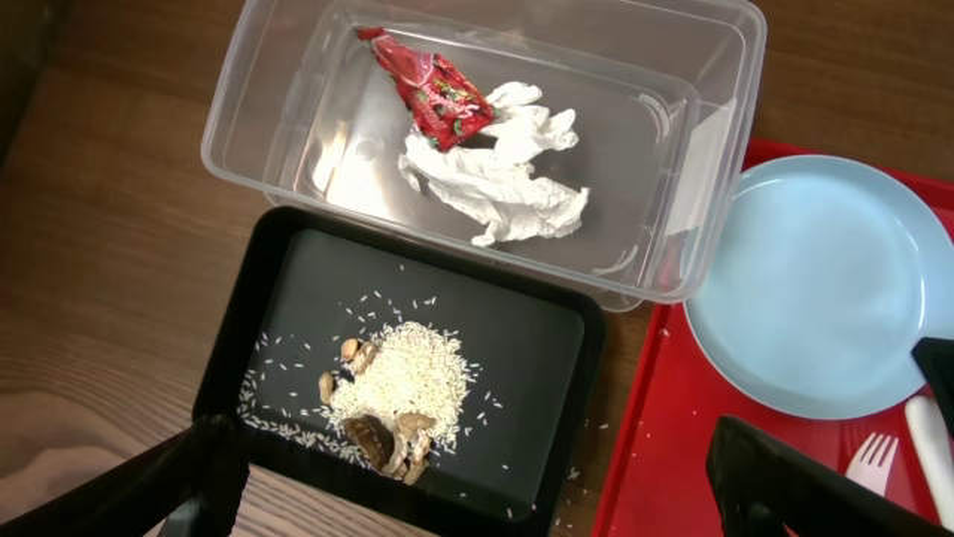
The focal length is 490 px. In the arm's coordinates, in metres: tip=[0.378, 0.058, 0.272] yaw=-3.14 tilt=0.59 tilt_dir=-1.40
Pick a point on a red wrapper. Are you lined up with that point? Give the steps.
Red wrapper: at (449, 106)
Going straight down, the gripper lands at: (515, 361)
Error right in the image ≈ -0.050 m
Error up in the image ≈ 0.189 m
Image right, in the arm's axes = (cos(yaw), sin(yaw)) = (cos(-3.14), sin(-3.14)) = (-1.000, -0.002)
Image up, in the arm's axes = (-sin(yaw), cos(yaw)) = (0.002, -1.000)
Move = error right · image right + error up · image up = -0.050 · (-1.000, -0.002) + 0.189 · (0.002, -1.000) = (0.050, -0.189) m
Target = tip + move = (0.378, 0.058) + (0.050, -0.189) = (0.428, -0.131) m
Distance to move = √(0.050² + (-0.189)²) = 0.196 m
Lined up (within 0.02 m)? 0.196 ≥ 0.02, so no
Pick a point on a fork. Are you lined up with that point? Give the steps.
Fork: at (869, 467)
Going straight down, the gripper lands at: (515, 361)
Error right in the image ≈ 0.246 m
Error up in the image ≈ -0.069 m
Image right, in the arm's axes = (cos(yaw), sin(yaw)) = (cos(-3.14), sin(-3.14)) = (-1.000, -0.002)
Image up, in the arm's axes = (-sin(yaw), cos(yaw)) = (0.002, -1.000)
Move = error right · image right + error up · image up = 0.246 · (-1.000, -0.002) + (-0.069) · (0.002, -1.000) = (-0.246, 0.069) m
Target = tip + move = (0.378, 0.058) + (-0.246, 0.069) = (0.132, 0.127) m
Distance to move = √((-0.246)² + 0.069²) = 0.255 m
Lined up (within 0.02 m)? 0.255 ≥ 0.02, so no
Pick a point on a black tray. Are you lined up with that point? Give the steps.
Black tray: at (528, 325)
Going straight down, the gripper lands at: (515, 361)
Error right in the image ≈ 0.009 m
Error up in the image ≈ 0.026 m
Image right, in the arm's axes = (cos(yaw), sin(yaw)) = (cos(-3.14), sin(-3.14)) = (-1.000, -0.002)
Image up, in the arm's axes = (-sin(yaw), cos(yaw)) = (0.002, -1.000)
Move = error right · image right + error up · image up = 0.009 · (-1.000, -0.002) + 0.026 · (0.002, -1.000) = (-0.009, -0.026) m
Target = tip + move = (0.378, 0.058) + (-0.009, -0.026) = (0.369, 0.032) m
Distance to move = √((-0.009)² + (-0.026)²) = 0.028 m
Lined up (within 0.02 m)? 0.028 ≥ 0.02, so no
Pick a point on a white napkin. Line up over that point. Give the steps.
White napkin: at (528, 208)
Going straight down, the gripper lands at: (515, 361)
Error right in the image ≈ 0.009 m
Error up in the image ≈ 0.110 m
Image right, in the arm's axes = (cos(yaw), sin(yaw)) = (cos(-3.14), sin(-3.14)) = (-1.000, -0.002)
Image up, in the arm's axes = (-sin(yaw), cos(yaw)) = (0.002, -1.000)
Move = error right · image right + error up · image up = 0.009 · (-1.000, -0.002) + 0.110 · (0.002, -1.000) = (-0.009, -0.110) m
Target = tip + move = (0.378, 0.058) + (-0.009, -0.110) = (0.369, -0.052) m
Distance to move = √((-0.009)² + (-0.110)²) = 0.110 m
Lined up before the move (within 0.02 m)? 0.110 ≥ 0.02, so no
